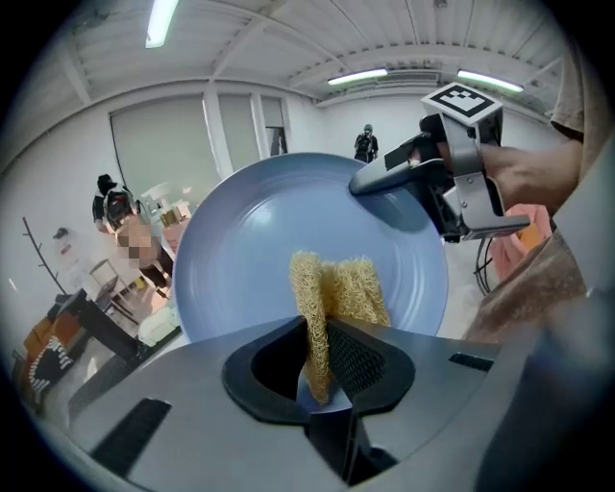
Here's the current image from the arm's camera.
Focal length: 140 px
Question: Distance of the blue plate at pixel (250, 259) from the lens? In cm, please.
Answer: It's about 12.0 centimeters away.

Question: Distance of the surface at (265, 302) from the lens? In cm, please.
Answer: It's about 11.1 centimeters away.

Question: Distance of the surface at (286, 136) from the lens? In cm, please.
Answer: It's about 314.2 centimeters away.

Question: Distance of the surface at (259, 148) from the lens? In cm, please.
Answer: It's about 270.3 centimeters away.

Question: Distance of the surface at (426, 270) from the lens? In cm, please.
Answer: It's about 11.3 centimeters away.

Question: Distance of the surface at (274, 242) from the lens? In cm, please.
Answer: It's about 12.4 centimeters away.

